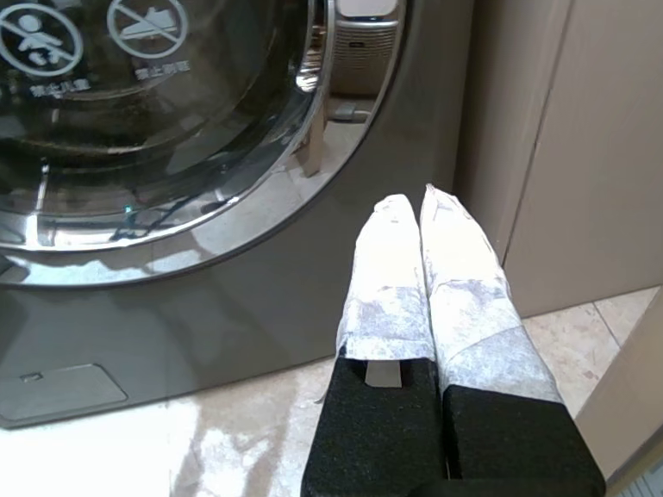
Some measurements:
Is the distance from the camera to the point at column 15, row 83 smaller than the distance from the camera to the beige cabinet wall near column 636, row 137? (Y/N)
Answer: Y
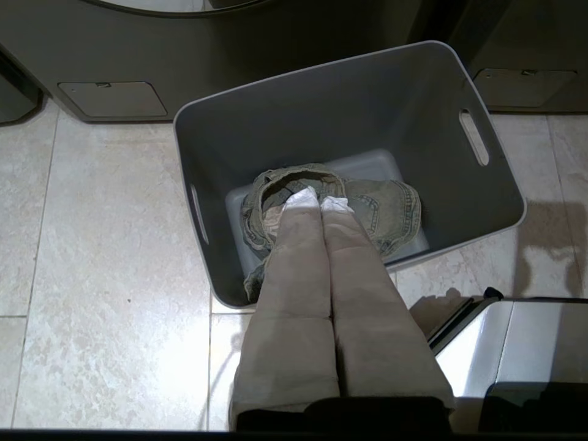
Is the distance from the camera to the clothes near column 389, row 208 smaller than the distance from the camera to the basket near column 356, row 98? (Y/N)
Answer: N
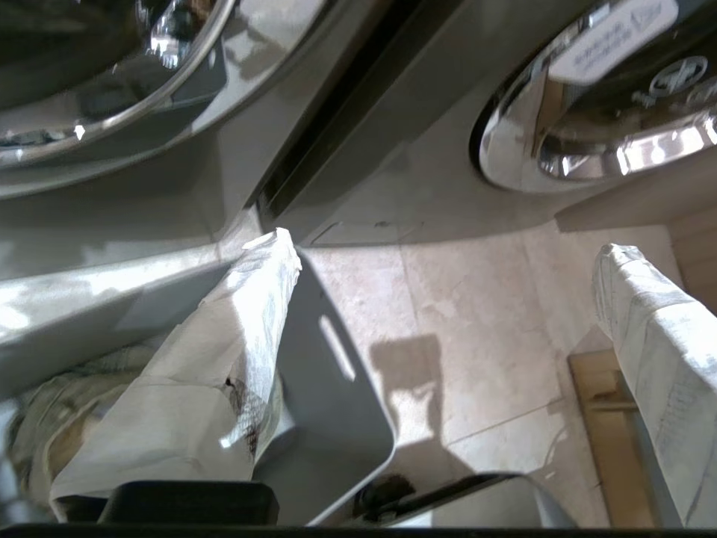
Is the distance from the camera to the point at column 520, row 339 smaller than the distance from the camera to the point at column 393, row 158? (Y/N)
Answer: N
